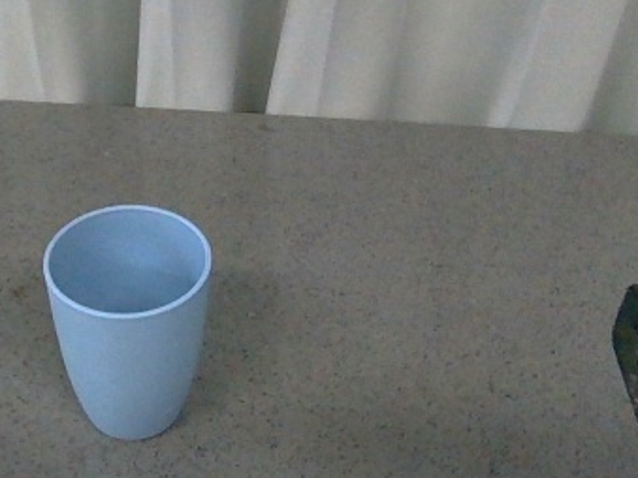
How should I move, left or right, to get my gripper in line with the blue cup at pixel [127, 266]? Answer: left
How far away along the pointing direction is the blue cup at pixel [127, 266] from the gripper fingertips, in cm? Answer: around 24 centimetres
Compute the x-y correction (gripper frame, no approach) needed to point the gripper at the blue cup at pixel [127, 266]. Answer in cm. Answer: left 6 centimetres, then down 18 centimetres
